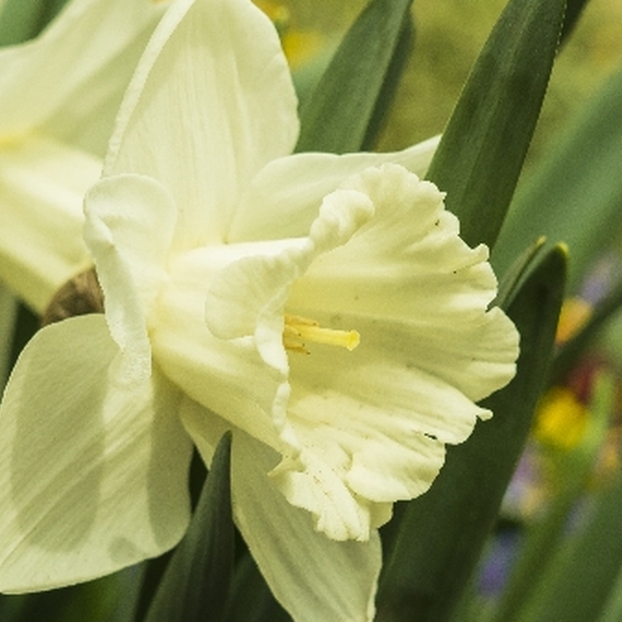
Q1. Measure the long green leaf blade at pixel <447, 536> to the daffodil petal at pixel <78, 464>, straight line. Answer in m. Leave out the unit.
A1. 0.060

